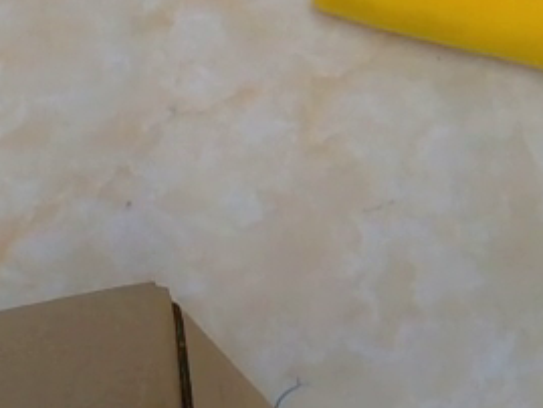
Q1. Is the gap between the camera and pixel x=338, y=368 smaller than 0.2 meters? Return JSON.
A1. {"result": false}

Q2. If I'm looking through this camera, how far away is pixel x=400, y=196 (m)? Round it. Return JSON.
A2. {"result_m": 0.36}

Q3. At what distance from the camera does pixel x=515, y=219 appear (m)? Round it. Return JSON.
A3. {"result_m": 0.35}

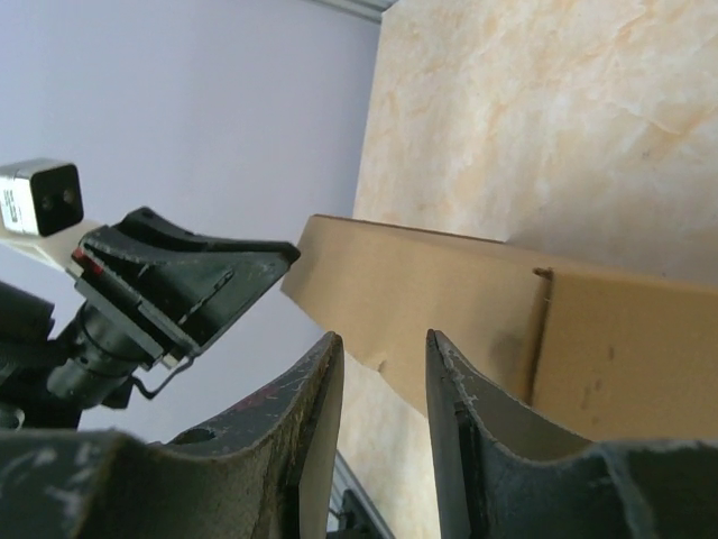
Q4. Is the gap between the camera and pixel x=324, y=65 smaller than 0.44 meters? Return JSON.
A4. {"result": false}

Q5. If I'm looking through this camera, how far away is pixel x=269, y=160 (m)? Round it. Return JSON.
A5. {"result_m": 0.80}

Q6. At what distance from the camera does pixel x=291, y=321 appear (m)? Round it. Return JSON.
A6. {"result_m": 0.86}

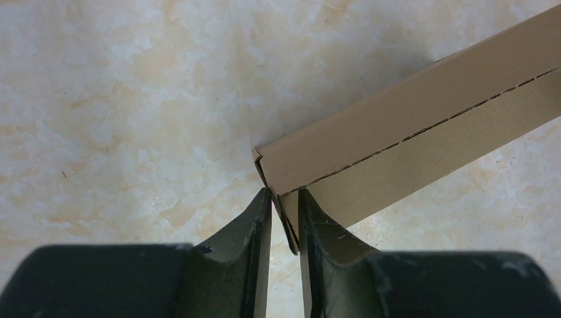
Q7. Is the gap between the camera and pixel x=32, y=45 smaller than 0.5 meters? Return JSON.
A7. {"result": true}

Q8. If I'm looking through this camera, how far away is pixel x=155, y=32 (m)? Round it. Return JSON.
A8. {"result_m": 0.33}

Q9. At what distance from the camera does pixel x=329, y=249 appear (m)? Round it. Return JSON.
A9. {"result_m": 0.07}

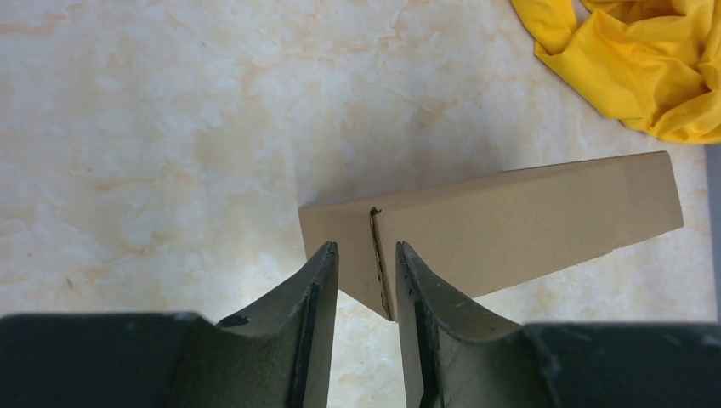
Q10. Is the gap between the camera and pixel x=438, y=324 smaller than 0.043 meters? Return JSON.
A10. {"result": false}

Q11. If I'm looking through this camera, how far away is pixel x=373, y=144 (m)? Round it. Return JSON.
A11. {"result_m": 0.39}

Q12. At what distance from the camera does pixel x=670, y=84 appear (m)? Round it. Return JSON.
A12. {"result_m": 0.54}

